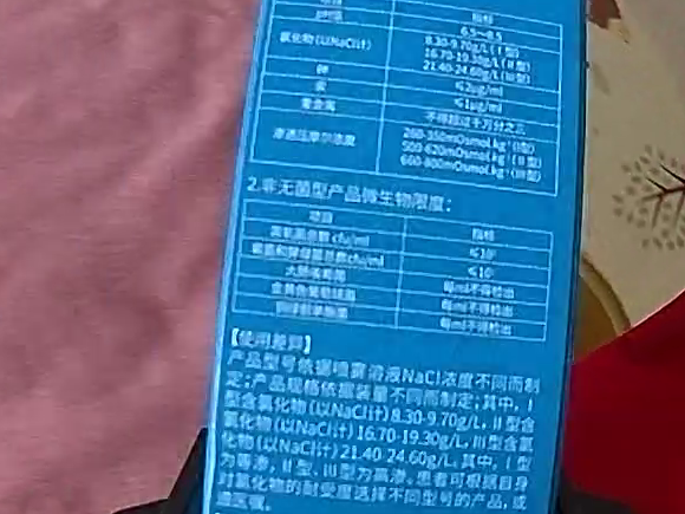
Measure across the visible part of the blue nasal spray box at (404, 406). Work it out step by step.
Real size ≈ 4.4 cm
Opposite edges: (212, 388), (560, 422)
Apparent size = sqrt((560 - 212)^2 + (422 - 388)^2) = 350 px
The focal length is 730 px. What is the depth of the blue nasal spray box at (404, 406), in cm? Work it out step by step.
Distance = focal length * real size / apparent size = 730 * 4.4 / 350 = 9.2 cm
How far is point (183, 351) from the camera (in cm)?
28.5
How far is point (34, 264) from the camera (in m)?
0.271
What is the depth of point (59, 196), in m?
0.282
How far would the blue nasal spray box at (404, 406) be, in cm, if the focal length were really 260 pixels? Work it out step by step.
Distance = focal length * real size / apparent size = 260 * 4.4 / 350 = 3.3 cm
